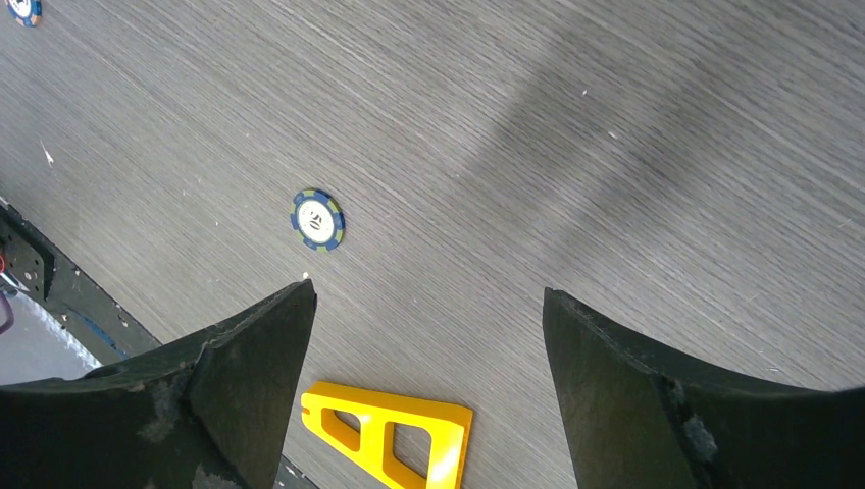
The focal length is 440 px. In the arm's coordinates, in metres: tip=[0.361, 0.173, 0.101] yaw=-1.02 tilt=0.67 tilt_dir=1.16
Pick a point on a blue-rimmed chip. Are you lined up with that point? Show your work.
Blue-rimmed chip: pixel (316, 213)
Spot straight below the gripper: (499, 226)
Gap right in the image ≈ -0.115 m
Gap up in the image ≈ -0.007 m (measured in the arm's xy plane; from this camera angle, the point appears above the landing spot)
Image right, in the arm's axes = (cos(yaw), sin(yaw)) = (cos(-1.02), sin(-1.02)) = (0.523, -0.852)
Image up, in the arm's axes = (-sin(yaw), cos(yaw)) = (0.852, 0.523)
Move = gap right × image right + gap up × image up = -0.115 × (0.523, -0.852) + (-0.007) × (0.852, 0.523) = (-0.066, 0.094) m
Goal = tip + move = (0.361, 0.173) + (-0.066, 0.094) = (0.295, 0.267) m
Distance to move = √((-0.066)² + 0.094²) = 0.115 m
Lined up (within 0.02 m)? 0.115 ≥ 0.02, so no
